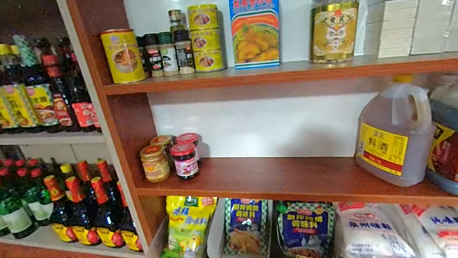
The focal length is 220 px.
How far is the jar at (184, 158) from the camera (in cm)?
61.9
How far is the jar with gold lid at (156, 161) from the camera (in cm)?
61.6
